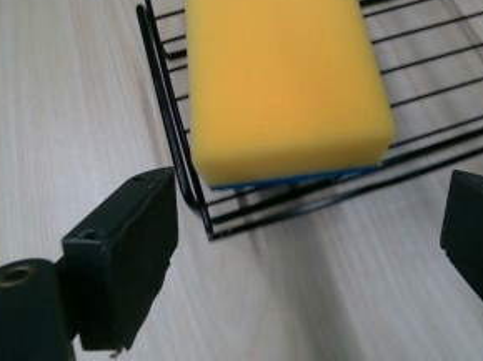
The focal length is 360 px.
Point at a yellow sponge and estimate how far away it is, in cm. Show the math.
Location: (293, 117)
Edges: (188, 74), (375, 66)
Size in pixels = √((375 − 188)² + (74 − 66)²) = 187 px
True size ≈ 6.9 cm
Depth = focal length × true size ÷ size in pixels = 360 × 6.9 ÷ 187 = 13.3 cm
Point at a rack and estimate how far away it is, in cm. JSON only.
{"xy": [473, 4], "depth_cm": 23.2}
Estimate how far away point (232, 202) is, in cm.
18.4
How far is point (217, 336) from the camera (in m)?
0.161
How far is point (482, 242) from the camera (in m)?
0.080
